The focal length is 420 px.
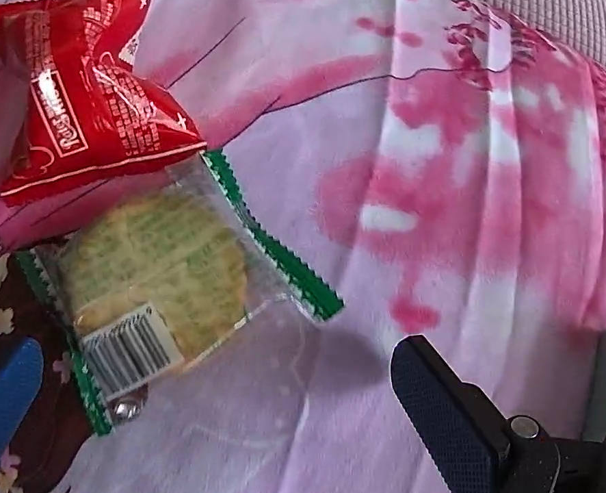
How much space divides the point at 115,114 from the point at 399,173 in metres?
0.099

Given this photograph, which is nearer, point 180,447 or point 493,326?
point 180,447

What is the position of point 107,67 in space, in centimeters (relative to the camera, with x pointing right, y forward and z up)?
(-5.5, 10.4, 5.2)

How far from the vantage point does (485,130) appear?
162mm

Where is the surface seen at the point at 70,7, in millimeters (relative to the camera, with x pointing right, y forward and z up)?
(-66, 96, 71)

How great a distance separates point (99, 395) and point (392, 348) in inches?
3.51

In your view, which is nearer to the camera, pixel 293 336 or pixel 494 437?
pixel 494 437

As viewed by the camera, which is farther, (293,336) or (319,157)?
(319,157)

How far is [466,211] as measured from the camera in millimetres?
148

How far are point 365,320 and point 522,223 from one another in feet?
0.249

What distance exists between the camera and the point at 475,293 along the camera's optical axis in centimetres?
13.8

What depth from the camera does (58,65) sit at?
0.303 ft

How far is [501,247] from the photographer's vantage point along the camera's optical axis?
0.476 ft

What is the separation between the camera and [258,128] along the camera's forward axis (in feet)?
0.484

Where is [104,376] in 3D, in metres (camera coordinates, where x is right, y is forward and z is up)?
(-0.051, 0.099, -0.036)

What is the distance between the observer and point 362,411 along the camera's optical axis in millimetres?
121

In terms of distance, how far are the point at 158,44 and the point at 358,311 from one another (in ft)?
0.433

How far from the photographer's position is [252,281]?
0.110 metres

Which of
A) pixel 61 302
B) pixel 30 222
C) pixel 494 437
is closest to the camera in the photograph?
pixel 494 437

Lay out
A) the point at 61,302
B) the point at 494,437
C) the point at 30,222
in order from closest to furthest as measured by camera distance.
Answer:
1. the point at 494,437
2. the point at 61,302
3. the point at 30,222

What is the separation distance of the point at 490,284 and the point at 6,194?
0.173 metres

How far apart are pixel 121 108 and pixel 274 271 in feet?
0.218

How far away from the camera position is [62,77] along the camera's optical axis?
95mm
